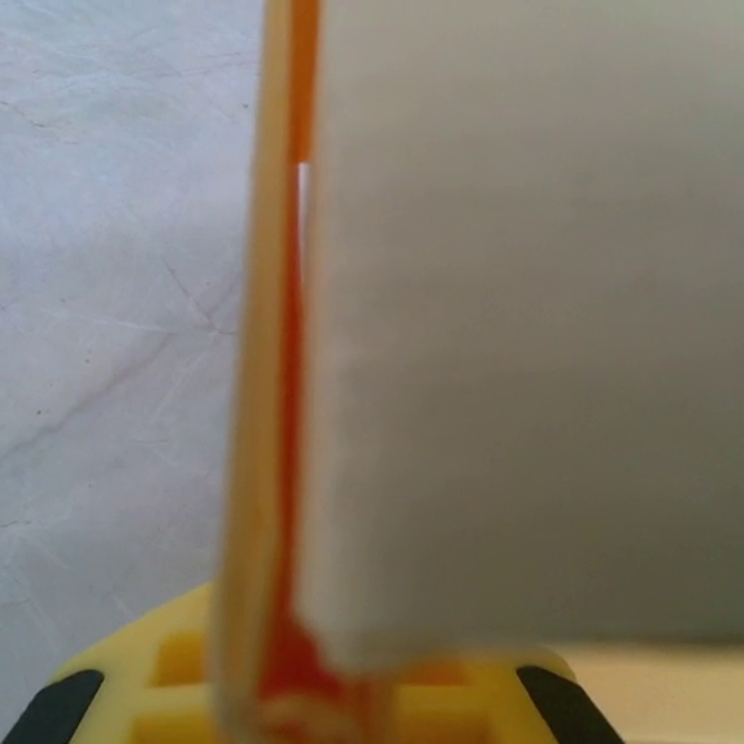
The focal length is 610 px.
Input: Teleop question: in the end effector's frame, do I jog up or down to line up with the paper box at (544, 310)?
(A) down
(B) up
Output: B
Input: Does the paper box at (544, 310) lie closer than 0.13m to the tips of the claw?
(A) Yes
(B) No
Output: A
